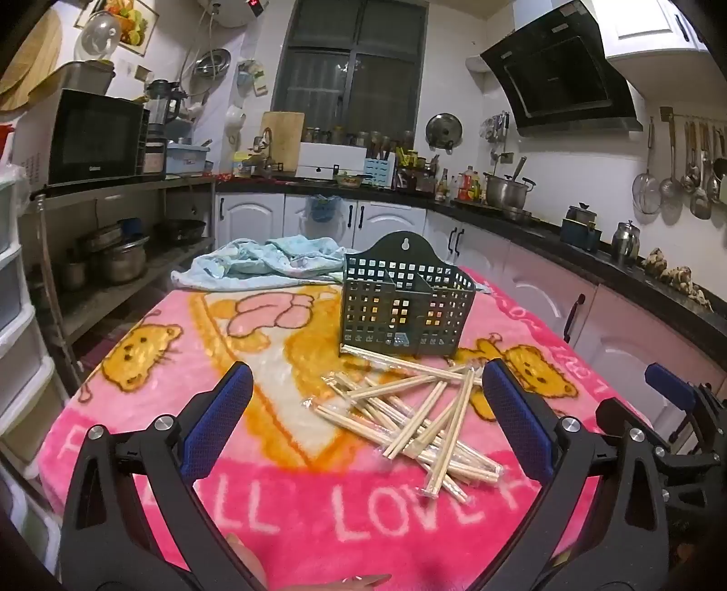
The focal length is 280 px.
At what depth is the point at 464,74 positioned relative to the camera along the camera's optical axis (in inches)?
67.49

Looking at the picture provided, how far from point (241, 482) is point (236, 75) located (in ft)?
7.155

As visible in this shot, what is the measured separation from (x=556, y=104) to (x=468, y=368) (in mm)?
1431

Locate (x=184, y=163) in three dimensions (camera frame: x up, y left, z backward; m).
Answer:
(0.621, 0.878, -1.070)

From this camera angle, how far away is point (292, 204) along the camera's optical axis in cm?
148.8

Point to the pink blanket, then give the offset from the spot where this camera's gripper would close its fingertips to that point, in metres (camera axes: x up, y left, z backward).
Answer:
(291, 518), offset (-0.139, 0.054, -0.024)

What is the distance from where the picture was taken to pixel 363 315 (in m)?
0.358

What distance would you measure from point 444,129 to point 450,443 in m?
2.202

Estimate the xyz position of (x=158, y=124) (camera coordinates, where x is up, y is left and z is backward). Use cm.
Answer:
(66.1, 81.9, -74.8)

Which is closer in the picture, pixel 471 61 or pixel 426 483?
pixel 426 483

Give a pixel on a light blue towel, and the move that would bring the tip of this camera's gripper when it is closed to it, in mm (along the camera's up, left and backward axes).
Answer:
(268,262), offset (96, 209, -464)

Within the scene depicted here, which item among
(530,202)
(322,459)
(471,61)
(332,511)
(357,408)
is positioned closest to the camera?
(332,511)

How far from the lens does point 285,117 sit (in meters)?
1.731

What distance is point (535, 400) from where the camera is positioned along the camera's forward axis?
7.5cm

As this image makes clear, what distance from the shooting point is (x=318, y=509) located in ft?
0.548

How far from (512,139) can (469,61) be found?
889 millimetres

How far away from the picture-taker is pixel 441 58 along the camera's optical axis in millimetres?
1661

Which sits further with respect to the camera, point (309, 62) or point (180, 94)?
point (309, 62)

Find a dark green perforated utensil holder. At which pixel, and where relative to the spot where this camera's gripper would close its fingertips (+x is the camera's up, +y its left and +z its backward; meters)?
[405, 303], offset (0.017, -0.057, -0.241)

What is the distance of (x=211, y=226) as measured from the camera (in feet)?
4.707
